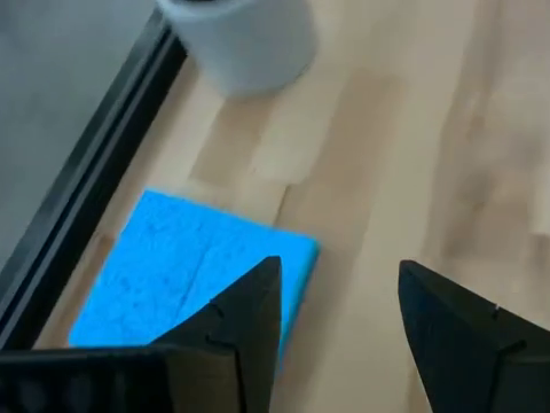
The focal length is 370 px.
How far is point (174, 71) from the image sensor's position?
34.1 centimetres

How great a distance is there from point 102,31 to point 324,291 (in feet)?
5.742

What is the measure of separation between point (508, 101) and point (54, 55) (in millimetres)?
1843

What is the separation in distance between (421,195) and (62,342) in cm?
26.4

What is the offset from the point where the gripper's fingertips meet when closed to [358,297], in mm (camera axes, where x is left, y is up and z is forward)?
(-30, -35, 113)

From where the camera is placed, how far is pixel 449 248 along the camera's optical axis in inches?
8.55

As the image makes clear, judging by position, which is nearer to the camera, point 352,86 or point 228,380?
point 228,380

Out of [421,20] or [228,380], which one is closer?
[228,380]

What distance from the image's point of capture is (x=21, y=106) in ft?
5.021

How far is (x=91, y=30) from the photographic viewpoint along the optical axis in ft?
5.379

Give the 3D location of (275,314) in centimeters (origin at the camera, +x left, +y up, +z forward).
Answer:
(0.0, -2.6, 9.0)

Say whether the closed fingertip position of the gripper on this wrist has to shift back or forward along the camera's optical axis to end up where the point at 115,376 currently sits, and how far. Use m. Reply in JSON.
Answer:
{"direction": "back", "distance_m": 0.071}

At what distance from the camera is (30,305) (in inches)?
10.71

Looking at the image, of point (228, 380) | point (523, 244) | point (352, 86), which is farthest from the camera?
point (352, 86)

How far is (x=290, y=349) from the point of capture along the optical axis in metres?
0.218

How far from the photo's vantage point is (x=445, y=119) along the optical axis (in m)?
0.257

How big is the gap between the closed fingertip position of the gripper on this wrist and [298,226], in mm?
138

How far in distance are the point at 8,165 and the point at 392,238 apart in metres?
1.543

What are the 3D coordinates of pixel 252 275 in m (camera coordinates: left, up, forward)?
(0.005, -0.017, 0.091)

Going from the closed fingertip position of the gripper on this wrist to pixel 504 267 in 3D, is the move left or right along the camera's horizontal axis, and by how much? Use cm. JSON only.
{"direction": "right", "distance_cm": 11.5}

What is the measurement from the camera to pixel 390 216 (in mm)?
234

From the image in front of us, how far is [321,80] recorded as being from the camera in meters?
0.298

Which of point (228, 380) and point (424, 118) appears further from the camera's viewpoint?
point (424, 118)

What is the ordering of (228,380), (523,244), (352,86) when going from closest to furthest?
(228,380) < (523,244) < (352,86)

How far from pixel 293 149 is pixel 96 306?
0.167 metres

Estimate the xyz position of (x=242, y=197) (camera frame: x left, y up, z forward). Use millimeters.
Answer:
(23, 6, 269)

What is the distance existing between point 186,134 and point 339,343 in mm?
201
